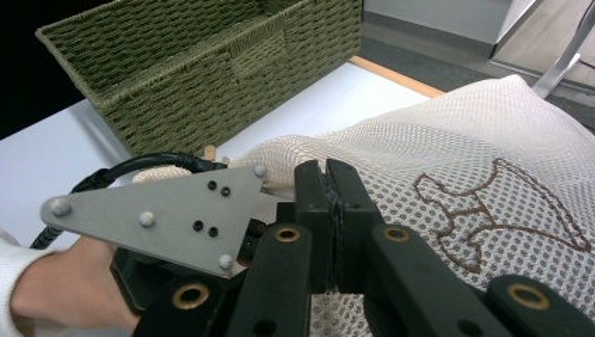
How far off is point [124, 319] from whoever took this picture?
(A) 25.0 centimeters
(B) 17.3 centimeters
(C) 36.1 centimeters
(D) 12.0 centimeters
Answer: B
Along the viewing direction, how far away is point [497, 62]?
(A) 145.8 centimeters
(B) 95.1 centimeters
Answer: A
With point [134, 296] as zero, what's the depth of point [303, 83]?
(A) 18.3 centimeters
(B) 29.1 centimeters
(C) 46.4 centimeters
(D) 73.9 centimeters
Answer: B
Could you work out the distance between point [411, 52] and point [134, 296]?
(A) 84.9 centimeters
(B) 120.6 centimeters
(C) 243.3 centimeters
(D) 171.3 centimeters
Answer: D
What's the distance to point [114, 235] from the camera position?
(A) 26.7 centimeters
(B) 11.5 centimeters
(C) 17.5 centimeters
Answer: B
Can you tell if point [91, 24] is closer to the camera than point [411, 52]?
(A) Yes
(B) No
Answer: A
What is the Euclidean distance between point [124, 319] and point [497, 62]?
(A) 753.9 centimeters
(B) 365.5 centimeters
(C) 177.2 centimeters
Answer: C
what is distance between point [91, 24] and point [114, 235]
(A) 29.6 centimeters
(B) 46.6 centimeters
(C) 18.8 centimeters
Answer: B
